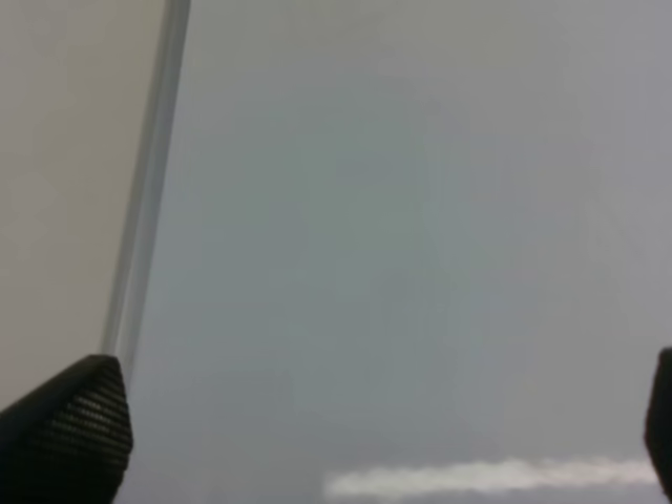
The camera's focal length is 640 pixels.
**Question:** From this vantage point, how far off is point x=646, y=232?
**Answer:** Approx. 43.6cm

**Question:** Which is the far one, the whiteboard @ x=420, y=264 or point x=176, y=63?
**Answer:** Point x=176, y=63

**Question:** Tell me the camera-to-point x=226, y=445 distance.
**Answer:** Approx. 42.6cm

